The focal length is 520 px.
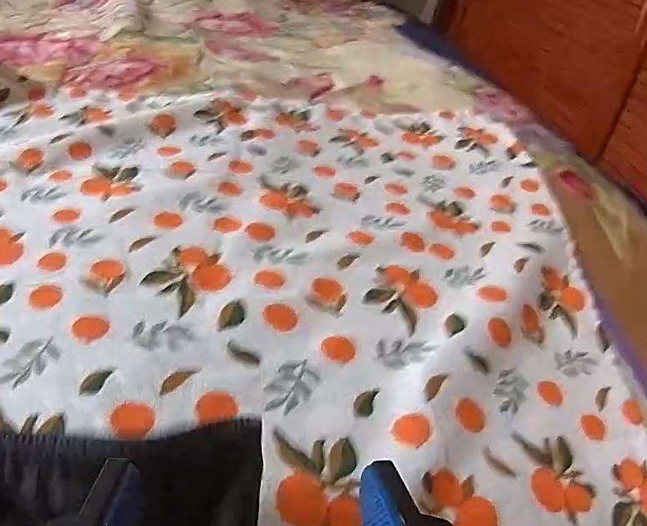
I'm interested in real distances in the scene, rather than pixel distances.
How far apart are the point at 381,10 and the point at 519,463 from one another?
1244 millimetres

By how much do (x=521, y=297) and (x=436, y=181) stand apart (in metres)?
0.172

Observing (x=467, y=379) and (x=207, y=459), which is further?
(x=467, y=379)

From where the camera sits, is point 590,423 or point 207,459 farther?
point 590,423

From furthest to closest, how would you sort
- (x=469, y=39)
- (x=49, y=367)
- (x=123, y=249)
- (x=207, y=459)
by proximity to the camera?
(x=469, y=39), (x=123, y=249), (x=49, y=367), (x=207, y=459)

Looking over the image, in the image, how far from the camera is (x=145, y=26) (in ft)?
2.592

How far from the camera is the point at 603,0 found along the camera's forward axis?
0.735 meters

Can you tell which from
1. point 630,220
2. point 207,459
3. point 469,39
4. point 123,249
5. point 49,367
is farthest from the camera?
point 469,39

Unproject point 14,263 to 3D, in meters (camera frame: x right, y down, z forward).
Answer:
(-0.198, -0.005, 0.293)

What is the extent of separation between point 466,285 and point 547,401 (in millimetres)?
105

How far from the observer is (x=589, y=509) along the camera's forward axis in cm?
25.0

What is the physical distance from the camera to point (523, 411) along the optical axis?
29.7 cm

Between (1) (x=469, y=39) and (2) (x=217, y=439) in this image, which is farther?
(1) (x=469, y=39)

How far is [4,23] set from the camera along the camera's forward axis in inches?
29.54

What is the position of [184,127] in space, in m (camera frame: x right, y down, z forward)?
(-0.132, -0.136, 0.485)

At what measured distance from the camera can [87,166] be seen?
399 mm

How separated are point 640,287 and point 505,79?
0.775 metres

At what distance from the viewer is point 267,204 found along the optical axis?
1.352 ft

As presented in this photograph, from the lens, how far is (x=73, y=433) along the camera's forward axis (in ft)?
0.710

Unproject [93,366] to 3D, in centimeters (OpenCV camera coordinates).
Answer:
(-12.1, 5.3, 25.0)

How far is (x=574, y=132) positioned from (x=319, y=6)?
2.173ft

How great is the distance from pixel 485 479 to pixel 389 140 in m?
0.395

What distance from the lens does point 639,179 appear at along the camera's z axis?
67.3 centimetres
